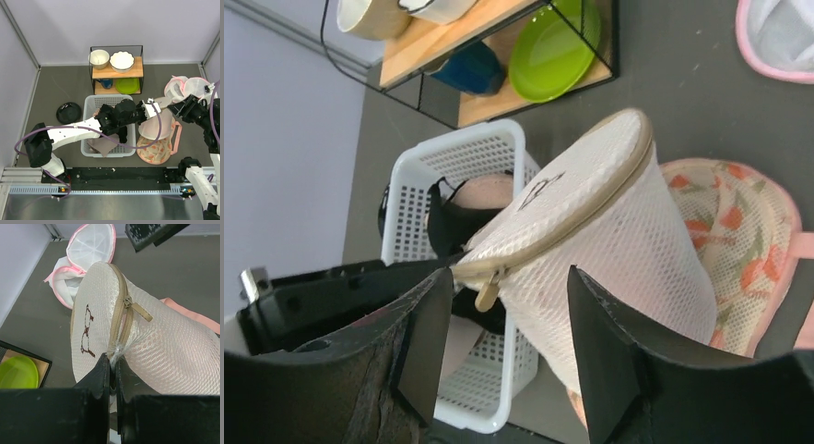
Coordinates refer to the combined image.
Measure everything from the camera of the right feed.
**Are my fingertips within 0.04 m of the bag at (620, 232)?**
Nope

